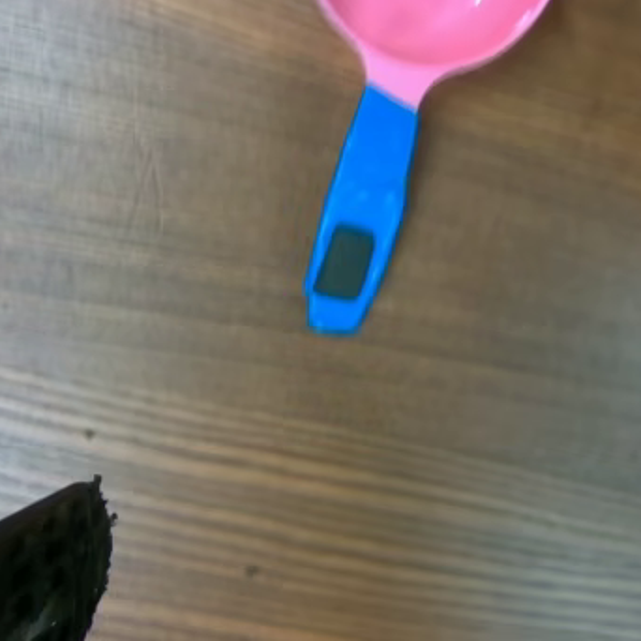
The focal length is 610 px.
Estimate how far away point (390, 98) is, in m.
0.177
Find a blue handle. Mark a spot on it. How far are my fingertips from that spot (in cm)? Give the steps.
Where the fingertips would meet: at (398, 520), depth ≈ 9.5 cm
Blue handle: at (368, 192), depth ≈ 18.9 cm
Ahead = object depth - fingertip depth = 18.9 - 9.5 = 9.4 cm
Right of the fingertips ≈ -1.0 cm
Down from the fingertips ≈ -6.9 cm
Straight-line distance = √(ahead² + right² + down²) = √(9.4² + (-1.0)² + (-6.9)²) = 11.7 cm
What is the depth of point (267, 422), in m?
0.223
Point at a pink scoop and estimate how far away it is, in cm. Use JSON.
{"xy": [430, 19], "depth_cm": 19.5}
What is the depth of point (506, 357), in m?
0.234
